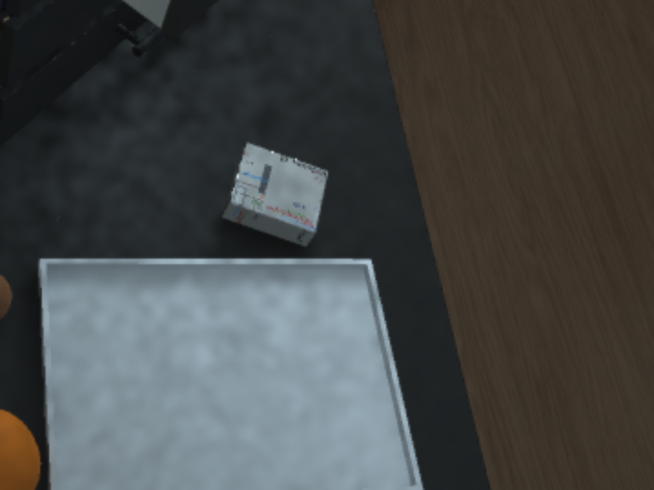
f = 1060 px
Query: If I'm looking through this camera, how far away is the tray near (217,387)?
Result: 86 centimeters
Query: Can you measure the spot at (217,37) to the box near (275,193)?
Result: 20 centimeters
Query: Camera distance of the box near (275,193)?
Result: 95 centimeters
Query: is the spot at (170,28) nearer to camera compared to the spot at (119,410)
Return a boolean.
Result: true
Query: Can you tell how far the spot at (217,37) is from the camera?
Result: 105 centimeters
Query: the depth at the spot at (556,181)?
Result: 237 centimeters
